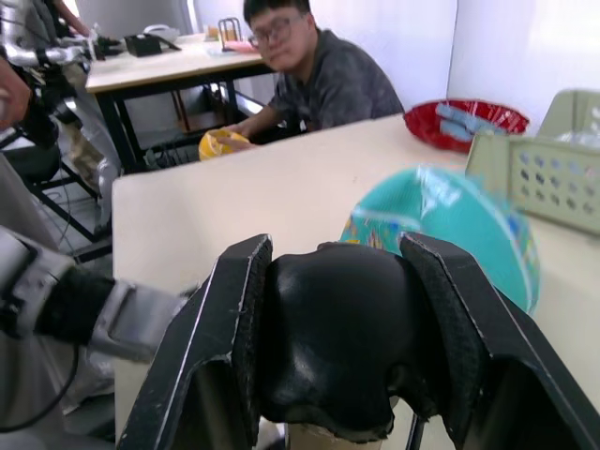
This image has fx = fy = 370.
Query: Please compute the straight-line distance between the point at (337,349) and the surface at (377,397). Answer in a sentence.
Result: The vector from the point at (337,349) to the surface at (377,397) has a length of 1 cm.
Query: Where along the depth axis is the surface at (322,305), counting from the camera? Answer in a sentence.
Result: Looking through the camera, the surface at (322,305) is about 7 cm away.
Query: I want to know how far the surface at (348,84) is from the camera. Answer in a sentence.
Result: Seen from the camera, the surface at (348,84) lies at a depth of 101 cm.
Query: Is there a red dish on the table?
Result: Yes, near the green basket.
Query: What's the depth to the point at (337,349)? Answer in a sentence.
Result: The point at (337,349) appears at a camera distance of 7 cm.
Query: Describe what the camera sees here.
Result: A black gripper is over a light-colored table with household-type items on it, and there's a person in the background next to another table, with robot hardware off to the left.
